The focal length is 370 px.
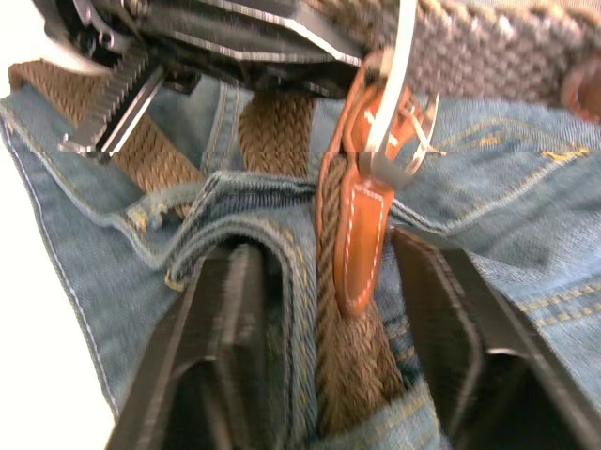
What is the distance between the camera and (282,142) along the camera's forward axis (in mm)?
130

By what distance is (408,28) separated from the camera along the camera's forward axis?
85mm

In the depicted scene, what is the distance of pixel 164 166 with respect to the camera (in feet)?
0.47

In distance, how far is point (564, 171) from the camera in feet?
0.56

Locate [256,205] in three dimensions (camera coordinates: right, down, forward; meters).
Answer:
(-0.011, -0.004, 0.093)

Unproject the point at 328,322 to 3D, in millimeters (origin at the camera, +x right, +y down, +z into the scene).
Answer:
(6, 22, 81)

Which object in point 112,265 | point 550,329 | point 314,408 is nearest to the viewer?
point 314,408

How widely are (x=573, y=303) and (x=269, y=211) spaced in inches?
4.28

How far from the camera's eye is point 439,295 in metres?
0.07

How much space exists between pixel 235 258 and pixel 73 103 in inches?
5.11

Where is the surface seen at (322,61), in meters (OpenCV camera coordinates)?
(0.006, -0.039, 0.089)

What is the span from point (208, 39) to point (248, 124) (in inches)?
1.82

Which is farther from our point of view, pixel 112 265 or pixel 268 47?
pixel 112 265

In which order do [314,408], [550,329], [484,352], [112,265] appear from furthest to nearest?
[112,265] → [550,329] → [314,408] → [484,352]

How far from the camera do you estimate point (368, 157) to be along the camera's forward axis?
0.09 meters

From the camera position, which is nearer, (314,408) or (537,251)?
(314,408)

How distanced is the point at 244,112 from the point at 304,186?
5.5cm

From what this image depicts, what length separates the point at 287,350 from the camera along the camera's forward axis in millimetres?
78

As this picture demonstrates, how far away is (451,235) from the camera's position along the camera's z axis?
0.478 feet

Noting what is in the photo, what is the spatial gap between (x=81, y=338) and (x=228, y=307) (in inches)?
4.74

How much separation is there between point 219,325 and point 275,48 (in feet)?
0.22

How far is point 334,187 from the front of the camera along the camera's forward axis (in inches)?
3.50

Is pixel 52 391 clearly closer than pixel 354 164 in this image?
No
